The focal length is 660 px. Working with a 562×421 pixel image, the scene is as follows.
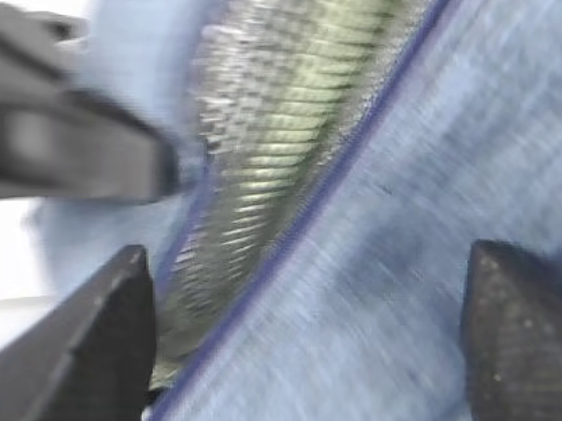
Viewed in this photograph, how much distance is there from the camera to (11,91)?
0.15 meters

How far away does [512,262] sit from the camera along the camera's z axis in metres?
0.11

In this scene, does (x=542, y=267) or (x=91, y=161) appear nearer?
(x=542, y=267)

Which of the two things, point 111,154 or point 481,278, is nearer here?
point 481,278

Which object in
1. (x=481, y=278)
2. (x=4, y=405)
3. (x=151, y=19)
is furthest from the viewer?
(x=151, y=19)

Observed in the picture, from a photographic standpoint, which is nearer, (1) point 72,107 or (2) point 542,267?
(2) point 542,267

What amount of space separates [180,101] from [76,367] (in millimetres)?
75

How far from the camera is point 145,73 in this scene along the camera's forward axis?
0.14 meters

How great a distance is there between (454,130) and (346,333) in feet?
0.17

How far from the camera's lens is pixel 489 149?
0.11 metres

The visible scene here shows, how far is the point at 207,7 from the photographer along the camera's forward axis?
136 mm

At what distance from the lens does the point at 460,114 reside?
0.11 m

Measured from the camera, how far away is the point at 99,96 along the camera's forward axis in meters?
0.15

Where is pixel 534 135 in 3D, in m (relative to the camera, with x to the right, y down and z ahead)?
(0.041, -0.012, 0.106)

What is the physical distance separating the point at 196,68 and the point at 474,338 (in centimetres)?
8.0

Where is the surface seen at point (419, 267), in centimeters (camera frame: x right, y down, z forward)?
(2.6, 1.1, 12.7)

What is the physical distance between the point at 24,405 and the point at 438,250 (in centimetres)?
7.6

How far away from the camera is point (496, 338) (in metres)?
0.10

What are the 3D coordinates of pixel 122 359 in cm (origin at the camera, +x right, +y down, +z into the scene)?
(-2.4, 2.2, 10.4)

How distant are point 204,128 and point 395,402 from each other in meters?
0.07

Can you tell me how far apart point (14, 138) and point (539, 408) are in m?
0.13

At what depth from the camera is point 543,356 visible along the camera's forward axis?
8.5cm

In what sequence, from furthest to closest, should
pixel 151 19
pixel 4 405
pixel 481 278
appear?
pixel 151 19 > pixel 481 278 > pixel 4 405
